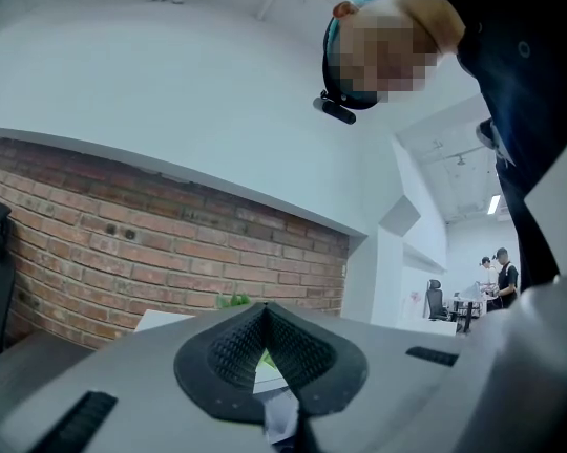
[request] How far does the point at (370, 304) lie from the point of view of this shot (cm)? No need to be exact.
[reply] 74
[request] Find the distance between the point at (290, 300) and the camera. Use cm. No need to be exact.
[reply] 68
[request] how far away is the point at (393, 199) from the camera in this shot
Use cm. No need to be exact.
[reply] 78
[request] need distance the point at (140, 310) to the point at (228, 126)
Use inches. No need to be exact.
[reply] 28
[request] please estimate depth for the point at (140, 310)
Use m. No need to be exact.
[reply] 0.36
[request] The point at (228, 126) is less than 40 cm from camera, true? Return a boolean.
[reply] false
